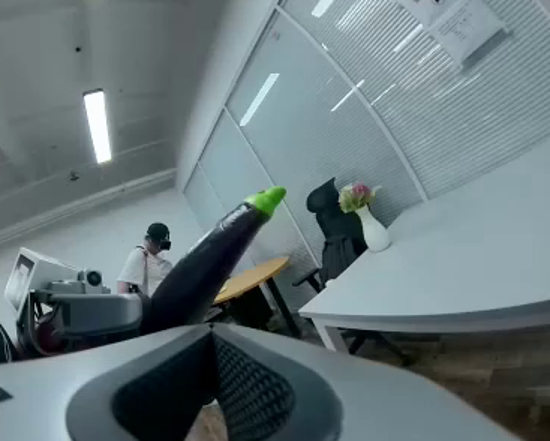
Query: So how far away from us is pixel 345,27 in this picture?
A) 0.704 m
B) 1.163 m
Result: B
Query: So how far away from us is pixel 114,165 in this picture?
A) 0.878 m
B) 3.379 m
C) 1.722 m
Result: B
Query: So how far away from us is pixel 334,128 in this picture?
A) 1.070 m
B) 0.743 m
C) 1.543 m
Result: C
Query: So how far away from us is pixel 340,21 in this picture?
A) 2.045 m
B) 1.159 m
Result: B
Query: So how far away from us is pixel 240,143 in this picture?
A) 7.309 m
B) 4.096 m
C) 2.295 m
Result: C
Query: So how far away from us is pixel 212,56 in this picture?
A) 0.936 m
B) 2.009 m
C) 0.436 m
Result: B
